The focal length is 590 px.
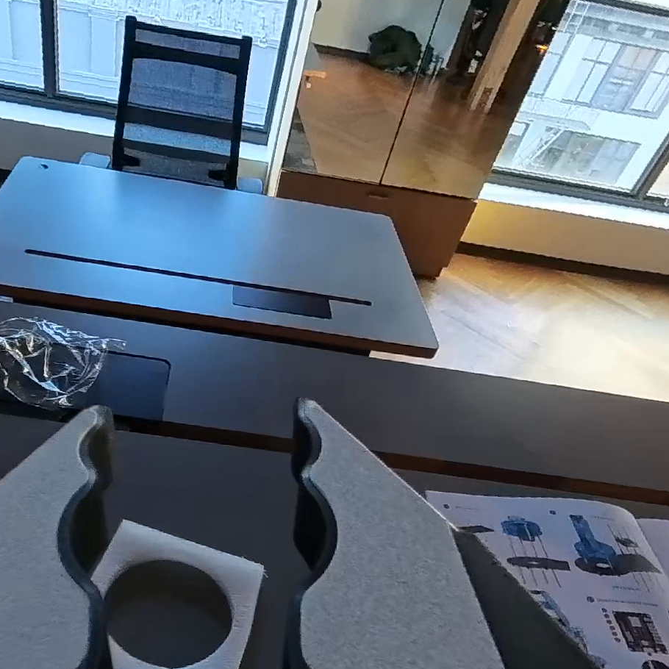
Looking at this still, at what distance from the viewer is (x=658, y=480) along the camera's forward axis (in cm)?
67.8

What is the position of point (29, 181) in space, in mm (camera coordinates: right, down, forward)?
(-925, -446, 1762)

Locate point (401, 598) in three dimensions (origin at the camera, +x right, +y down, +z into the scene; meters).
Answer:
(0.009, 0.037, 0.079)

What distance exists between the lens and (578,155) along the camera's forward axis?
13.000 feet

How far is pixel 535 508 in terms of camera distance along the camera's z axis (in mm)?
579

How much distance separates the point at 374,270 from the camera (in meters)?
1.849

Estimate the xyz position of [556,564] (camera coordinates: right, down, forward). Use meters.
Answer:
(0.184, 0.203, 0.526)

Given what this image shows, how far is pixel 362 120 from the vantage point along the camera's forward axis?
9.723ft

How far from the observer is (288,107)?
3.005 metres

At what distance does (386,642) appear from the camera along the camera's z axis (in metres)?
0.071

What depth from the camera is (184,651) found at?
358 millimetres

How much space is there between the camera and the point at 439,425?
65.4cm
